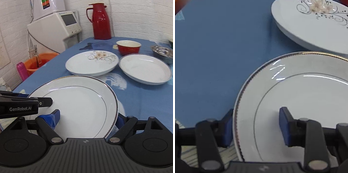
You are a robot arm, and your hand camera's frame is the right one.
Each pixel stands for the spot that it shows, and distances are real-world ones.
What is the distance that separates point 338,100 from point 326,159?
0.13 meters

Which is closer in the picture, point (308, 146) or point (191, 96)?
point (308, 146)

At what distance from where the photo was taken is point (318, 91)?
7.45 inches

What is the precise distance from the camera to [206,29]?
263 mm

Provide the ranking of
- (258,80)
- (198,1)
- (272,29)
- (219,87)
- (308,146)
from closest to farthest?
1. (308,146)
2. (258,80)
3. (219,87)
4. (272,29)
5. (198,1)

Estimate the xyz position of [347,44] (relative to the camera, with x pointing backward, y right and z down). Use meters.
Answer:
(-0.270, 0.141, -0.066)

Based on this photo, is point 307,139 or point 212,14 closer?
point 307,139

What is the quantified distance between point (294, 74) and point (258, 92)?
5.0 centimetres

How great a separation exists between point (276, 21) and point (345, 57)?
105 millimetres

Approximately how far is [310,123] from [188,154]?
10.6 centimetres

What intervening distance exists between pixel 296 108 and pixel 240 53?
0.356 feet

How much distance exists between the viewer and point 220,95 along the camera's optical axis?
0.620ft

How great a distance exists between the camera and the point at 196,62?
21.6 cm

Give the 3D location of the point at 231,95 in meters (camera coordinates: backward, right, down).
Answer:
(-0.191, -0.032, 0.010)

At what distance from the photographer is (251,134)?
0.468 ft

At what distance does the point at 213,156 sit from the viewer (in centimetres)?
7.0

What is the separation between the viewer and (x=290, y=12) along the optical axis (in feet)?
0.98

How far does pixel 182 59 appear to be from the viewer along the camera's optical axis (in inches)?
8.51

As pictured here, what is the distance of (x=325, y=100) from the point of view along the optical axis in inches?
7.24

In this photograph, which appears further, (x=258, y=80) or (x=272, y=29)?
(x=272, y=29)

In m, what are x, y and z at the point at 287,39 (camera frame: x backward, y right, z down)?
(-0.266, 0.039, -0.070)

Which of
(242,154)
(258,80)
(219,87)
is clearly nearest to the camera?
(242,154)

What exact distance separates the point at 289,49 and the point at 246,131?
0.15 metres
